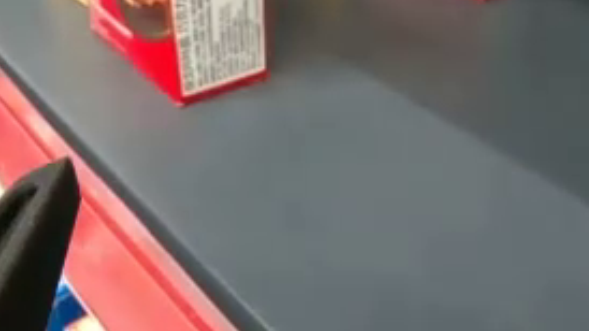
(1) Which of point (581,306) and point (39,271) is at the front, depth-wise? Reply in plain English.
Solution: Point (39,271) sits closer.
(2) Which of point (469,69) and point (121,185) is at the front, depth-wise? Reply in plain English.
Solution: Point (121,185) sits closer.
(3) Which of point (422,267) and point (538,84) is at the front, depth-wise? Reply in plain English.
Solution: Point (422,267) sits closer.
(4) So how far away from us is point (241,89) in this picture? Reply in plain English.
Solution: It's roughly 27.2cm from the lens.
